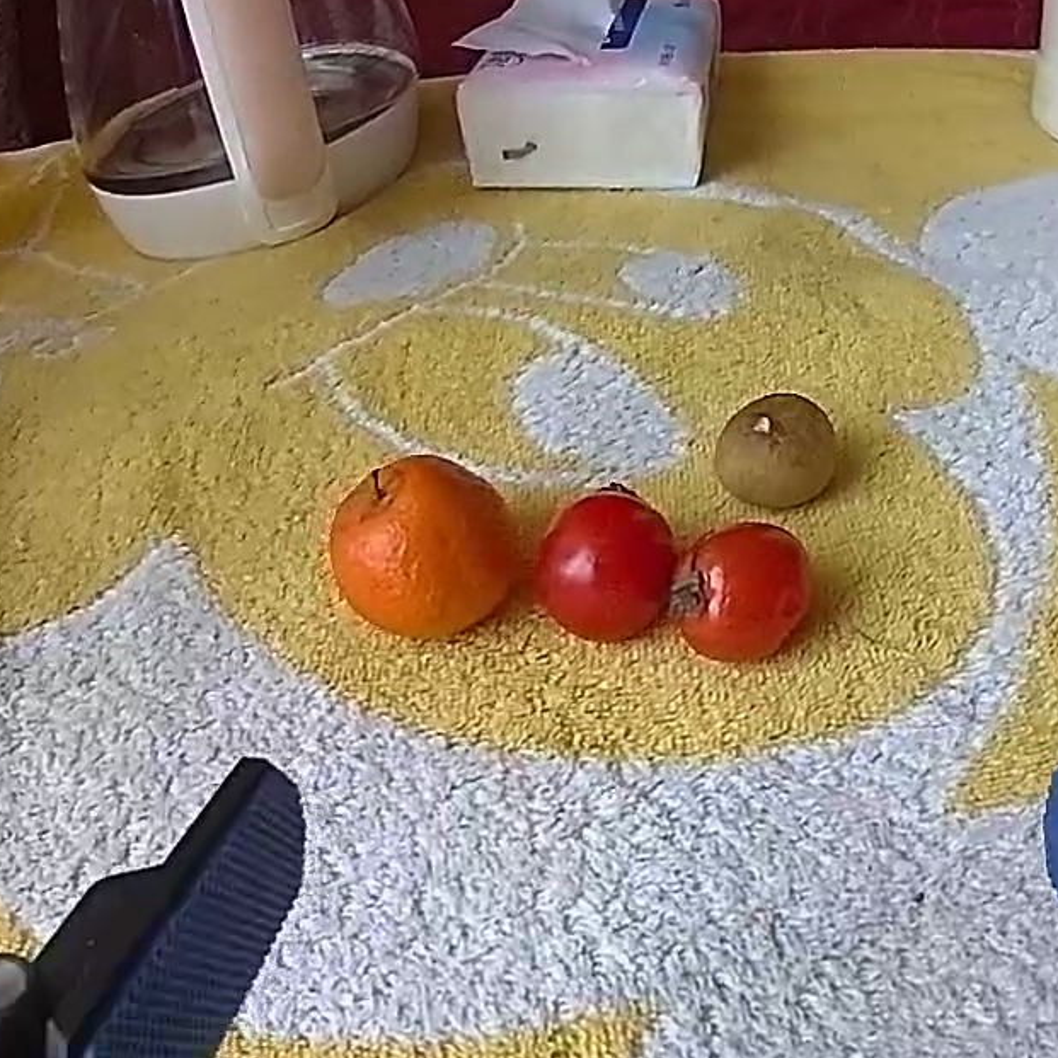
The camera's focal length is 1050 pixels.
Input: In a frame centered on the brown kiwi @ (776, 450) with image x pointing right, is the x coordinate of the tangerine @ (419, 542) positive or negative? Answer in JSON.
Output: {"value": "negative"}
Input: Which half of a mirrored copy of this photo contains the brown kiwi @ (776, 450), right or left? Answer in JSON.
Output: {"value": "left"}
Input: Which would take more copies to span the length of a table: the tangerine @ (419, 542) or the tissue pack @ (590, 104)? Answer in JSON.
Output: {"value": "the tangerine"}
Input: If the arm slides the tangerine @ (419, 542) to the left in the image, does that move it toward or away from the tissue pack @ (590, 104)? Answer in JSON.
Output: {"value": "away from"}
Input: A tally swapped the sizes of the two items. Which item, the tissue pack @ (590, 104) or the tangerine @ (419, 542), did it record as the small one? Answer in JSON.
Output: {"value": "the tissue pack"}
